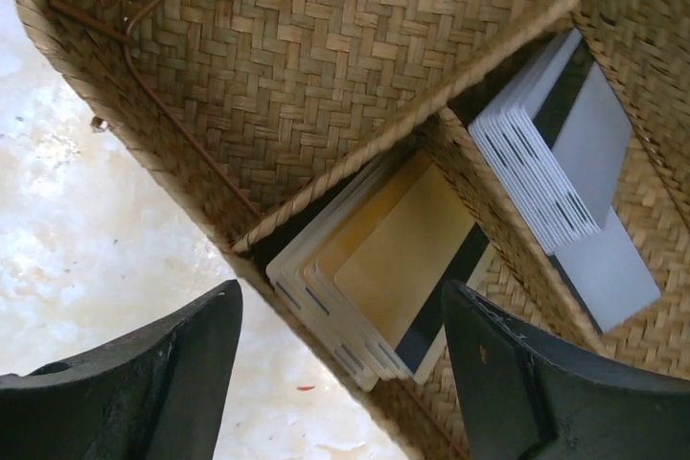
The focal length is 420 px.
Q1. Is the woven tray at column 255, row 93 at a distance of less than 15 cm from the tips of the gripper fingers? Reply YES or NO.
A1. YES

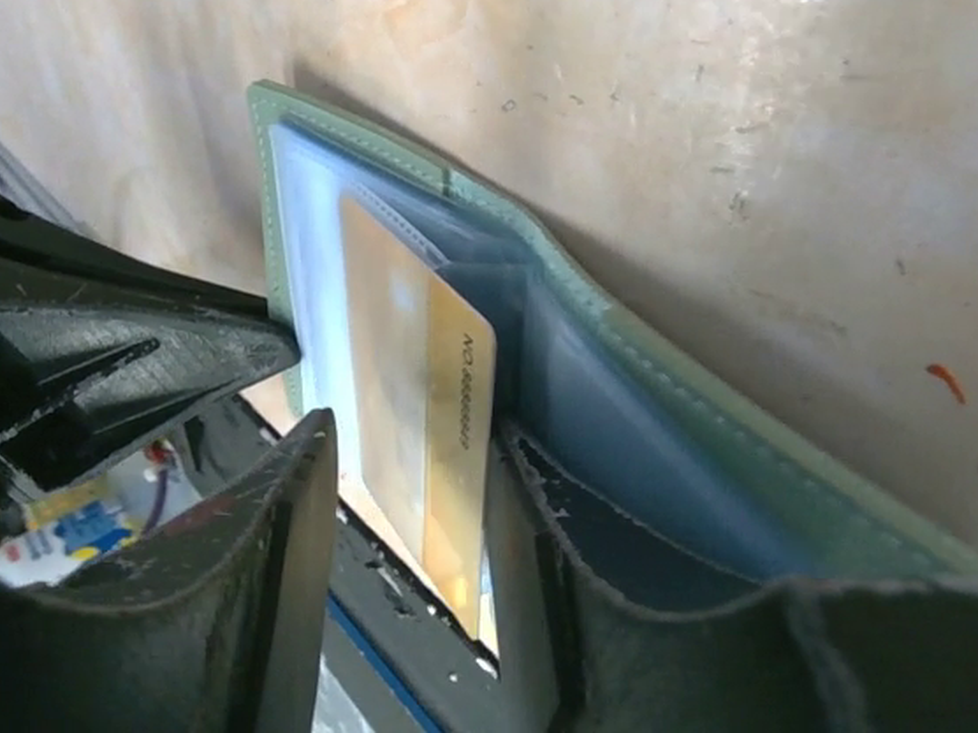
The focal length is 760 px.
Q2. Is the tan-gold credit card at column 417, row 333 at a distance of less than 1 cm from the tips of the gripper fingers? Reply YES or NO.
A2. NO

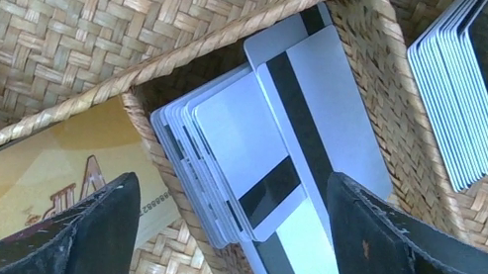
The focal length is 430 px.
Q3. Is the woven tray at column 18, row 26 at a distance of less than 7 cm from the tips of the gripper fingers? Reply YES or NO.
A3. NO

